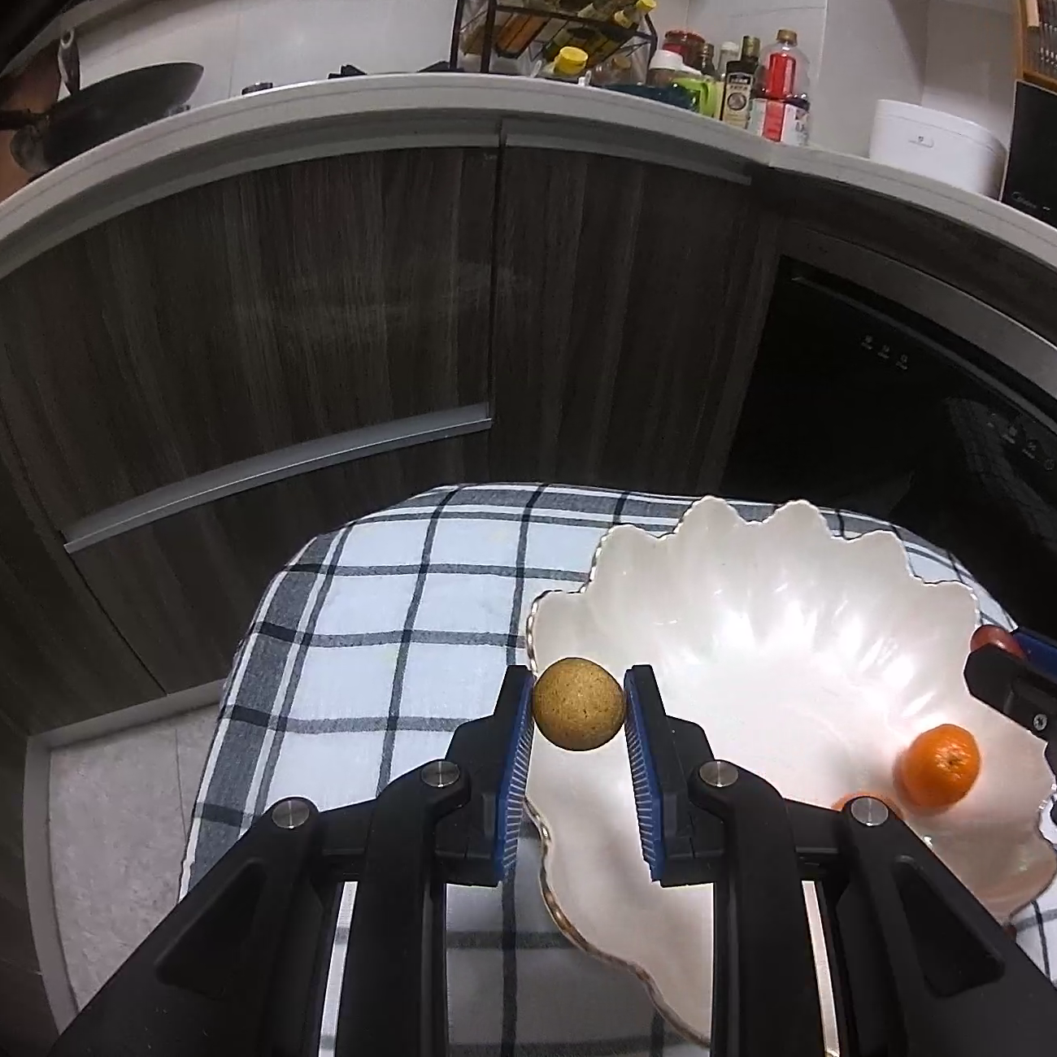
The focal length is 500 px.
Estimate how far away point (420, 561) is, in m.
0.307
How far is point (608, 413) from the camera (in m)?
0.682
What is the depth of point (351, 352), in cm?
45.2
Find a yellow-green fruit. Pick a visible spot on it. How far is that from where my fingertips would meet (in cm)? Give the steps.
Where the fingertips would meet: pixel (576, 684), depth ≈ 13.1 cm
Yellow-green fruit: pixel (576, 695), depth ≈ 10.9 cm
Forward = object depth − fingertip depth = 10.9 − 13.1 = -2.2 cm
Right of the fingertips ≈ 0.0 cm
Down from the fingertips ≈ -0.3 cm
Straight-line distance = √(forward² + right² + down²) = √((-2.2)² + 0.0² + (-0.3)²) = 2.2 cm
